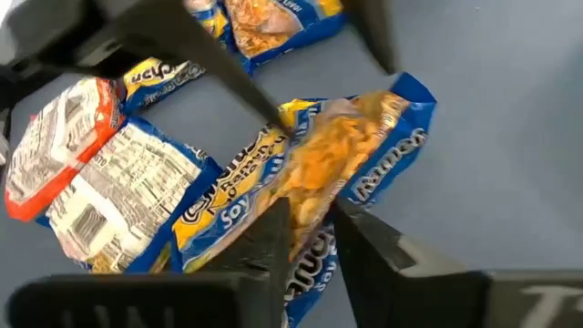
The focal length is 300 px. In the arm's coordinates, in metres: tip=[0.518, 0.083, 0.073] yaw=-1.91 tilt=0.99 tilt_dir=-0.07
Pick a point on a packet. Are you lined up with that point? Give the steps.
Packet: pixel (114, 212)
Where the gripper would land if lowered straight down: (318, 212)
Offset right in the picture ≈ -0.147 m
Offset up in the picture ≈ 0.034 m
Picture right, in the arm's axes = (cos(yaw), sin(yaw)) = (cos(-1.91), sin(-1.91)) = (-0.333, -0.943)
Picture up, in the arm's axes = (-sin(yaw), cos(yaw)) = (0.943, -0.333)
Move = offset right * picture right + offset up * picture up = -0.147 * (-0.333, -0.943) + 0.034 * (0.943, -0.333) = (0.081, 0.127) m
Target = tip + move = (0.518, 0.083) + (0.081, 0.127) = (0.599, 0.210) m
Length of the move = sqrt(0.081^2 + 0.127^2) = 0.151 m
Lined up (within 0.02 m)? 0.151 >= 0.02, so no
